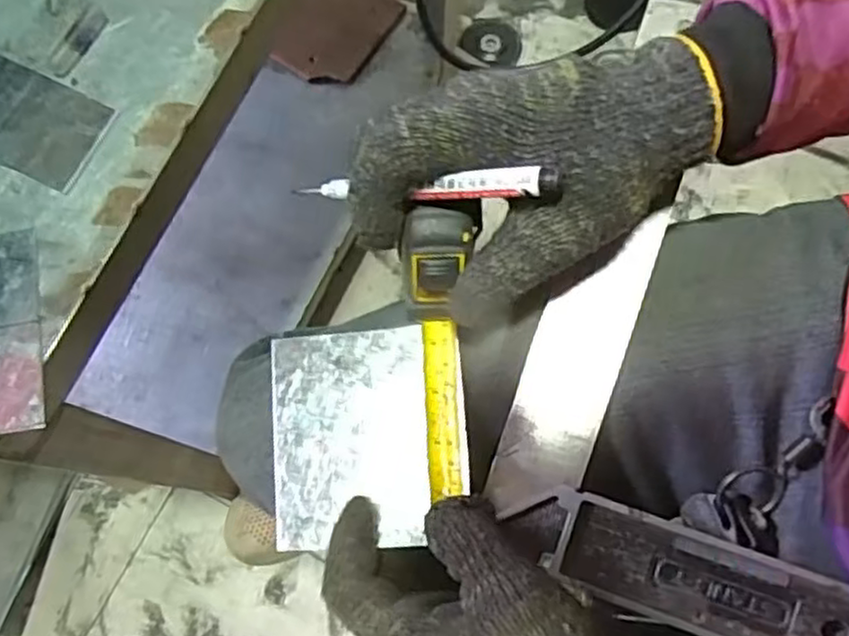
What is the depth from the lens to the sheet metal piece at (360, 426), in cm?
36.3
